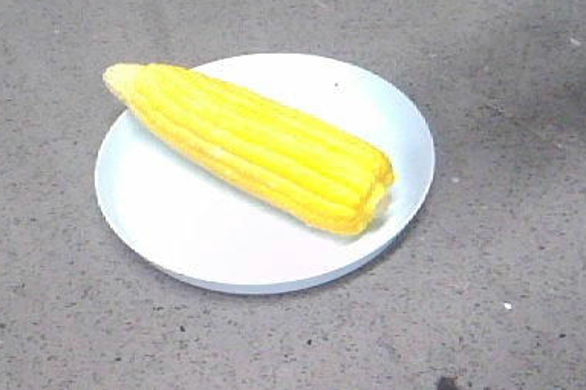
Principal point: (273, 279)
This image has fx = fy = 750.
Q1. Tell me the coordinates of the corn in the camera's frame of reference, where the axes are x right, y down, z forward, in metres.
A1. -0.002, -0.065, 0.373

